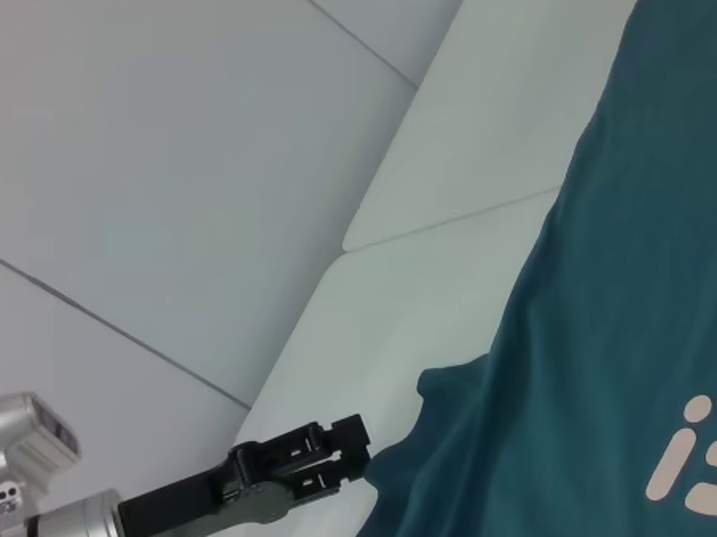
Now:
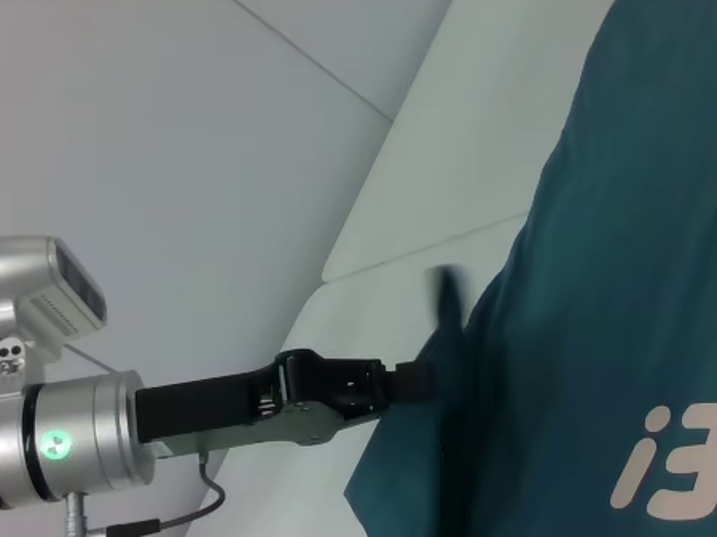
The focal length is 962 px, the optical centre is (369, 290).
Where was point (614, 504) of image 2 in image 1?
[650, 495]
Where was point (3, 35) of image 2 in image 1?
out of view
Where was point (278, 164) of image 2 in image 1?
[299, 131]
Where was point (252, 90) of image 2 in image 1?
[274, 53]
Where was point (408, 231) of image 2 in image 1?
[433, 203]
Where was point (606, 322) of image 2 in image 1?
[642, 306]
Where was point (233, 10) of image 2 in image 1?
out of view
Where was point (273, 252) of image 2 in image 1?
[293, 220]
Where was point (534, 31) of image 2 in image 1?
out of view
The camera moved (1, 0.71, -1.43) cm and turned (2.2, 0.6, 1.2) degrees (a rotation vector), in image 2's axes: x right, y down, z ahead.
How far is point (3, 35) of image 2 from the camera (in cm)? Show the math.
In image 1: out of view, so can't triangulate
Depth by eye: about 87.0 cm
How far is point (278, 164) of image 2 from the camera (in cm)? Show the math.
In image 1: (299, 131)
Lens distortion: small
Corrected for the turn = (299, 131) rotated by (-2.2, -0.6, -1.2) degrees = (286, 170)
Shift in x = 286 - 278 = 8 px, too small to triangulate
Depth by eye: about 98.7 cm
